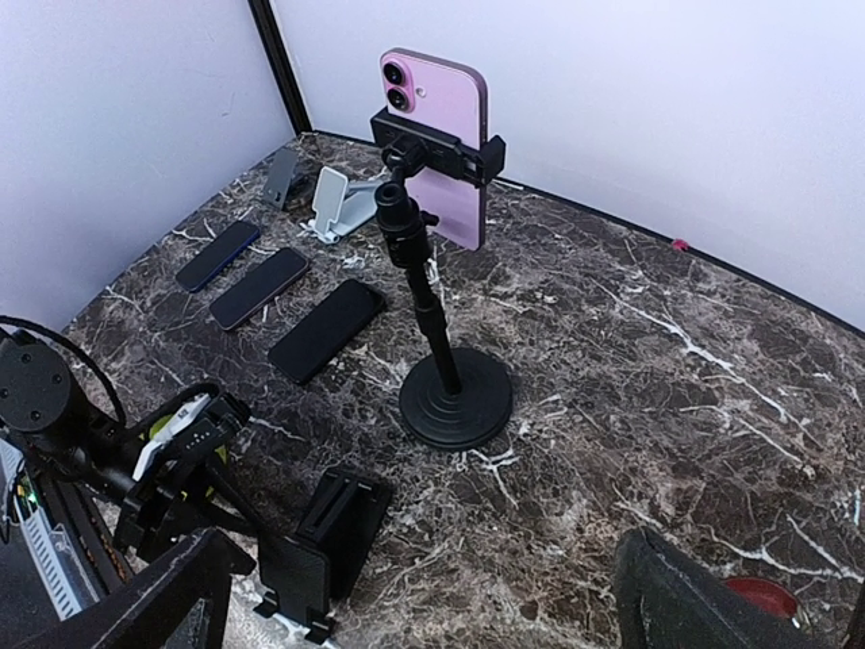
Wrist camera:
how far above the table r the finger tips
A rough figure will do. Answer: about 30 cm
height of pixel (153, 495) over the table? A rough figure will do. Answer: about 16 cm
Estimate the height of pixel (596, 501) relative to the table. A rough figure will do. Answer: about 0 cm
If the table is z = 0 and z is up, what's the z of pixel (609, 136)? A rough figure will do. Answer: about 11 cm
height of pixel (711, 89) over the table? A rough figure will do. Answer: about 21 cm
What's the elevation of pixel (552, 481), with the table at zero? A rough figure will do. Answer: about 0 cm
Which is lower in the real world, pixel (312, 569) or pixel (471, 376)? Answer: pixel (471, 376)
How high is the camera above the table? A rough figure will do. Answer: about 40 cm
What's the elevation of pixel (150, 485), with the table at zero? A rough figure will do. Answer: about 16 cm
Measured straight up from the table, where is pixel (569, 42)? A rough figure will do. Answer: about 22 cm
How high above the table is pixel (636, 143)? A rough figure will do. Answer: about 11 cm
